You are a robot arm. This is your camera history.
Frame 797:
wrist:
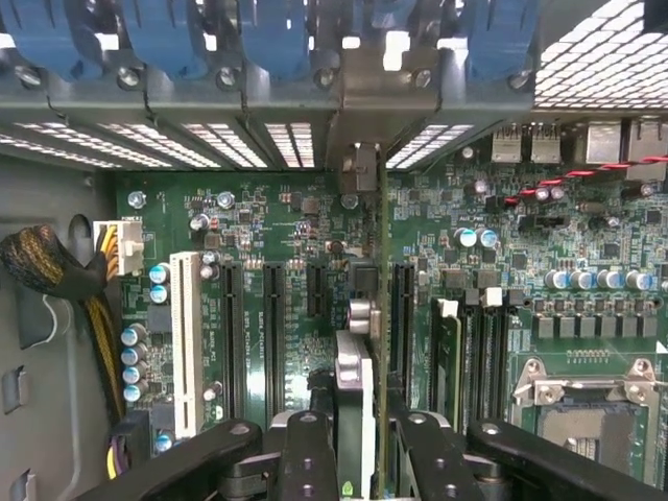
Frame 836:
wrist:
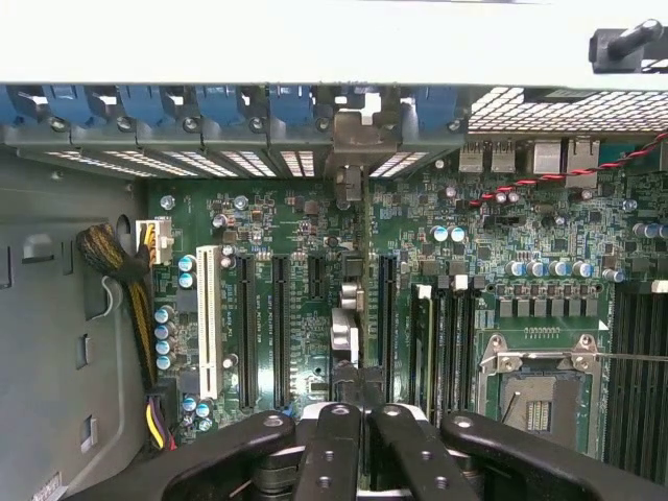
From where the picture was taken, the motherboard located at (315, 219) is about nine inches away.
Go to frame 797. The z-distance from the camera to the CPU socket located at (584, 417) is eight inches.
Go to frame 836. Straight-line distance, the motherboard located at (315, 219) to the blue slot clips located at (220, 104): five inches.
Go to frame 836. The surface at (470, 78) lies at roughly three inches from the camera.
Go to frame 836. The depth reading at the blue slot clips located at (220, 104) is four inches.
